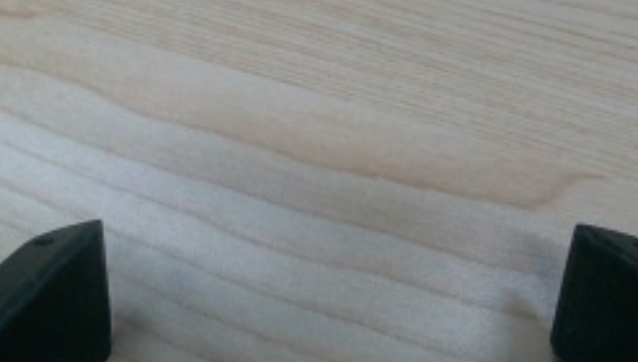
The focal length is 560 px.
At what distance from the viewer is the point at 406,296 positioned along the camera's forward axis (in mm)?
105

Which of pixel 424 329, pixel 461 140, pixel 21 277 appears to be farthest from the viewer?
pixel 461 140

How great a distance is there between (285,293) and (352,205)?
0.077 feet

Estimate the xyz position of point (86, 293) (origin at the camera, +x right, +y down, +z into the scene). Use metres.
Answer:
(-0.034, 0.016, 0.079)

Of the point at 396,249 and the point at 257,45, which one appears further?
the point at 257,45

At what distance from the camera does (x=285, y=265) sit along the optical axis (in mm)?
106

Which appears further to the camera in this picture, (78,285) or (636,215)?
(636,215)

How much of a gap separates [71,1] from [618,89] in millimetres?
134

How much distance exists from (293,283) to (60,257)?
0.044 metres

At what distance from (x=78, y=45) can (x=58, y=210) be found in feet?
0.151

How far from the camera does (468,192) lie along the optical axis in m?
0.118

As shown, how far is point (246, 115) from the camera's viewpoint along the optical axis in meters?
0.125

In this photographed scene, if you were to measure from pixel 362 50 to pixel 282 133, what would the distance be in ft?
0.102

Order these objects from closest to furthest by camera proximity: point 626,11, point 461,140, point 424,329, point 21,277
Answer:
point 21,277 → point 424,329 → point 461,140 → point 626,11

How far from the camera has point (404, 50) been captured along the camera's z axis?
13.9 centimetres

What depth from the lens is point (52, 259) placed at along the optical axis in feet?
0.236

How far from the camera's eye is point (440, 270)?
4.25 inches

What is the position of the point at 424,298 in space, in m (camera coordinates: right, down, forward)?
(0.019, 0.022, 0.105)

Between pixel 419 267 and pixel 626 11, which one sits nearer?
pixel 419 267

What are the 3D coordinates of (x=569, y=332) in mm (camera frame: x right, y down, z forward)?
(41, 25, 93)

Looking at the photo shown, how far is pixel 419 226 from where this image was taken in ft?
0.370

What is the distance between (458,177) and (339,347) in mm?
45

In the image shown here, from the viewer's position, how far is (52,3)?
0.141 m
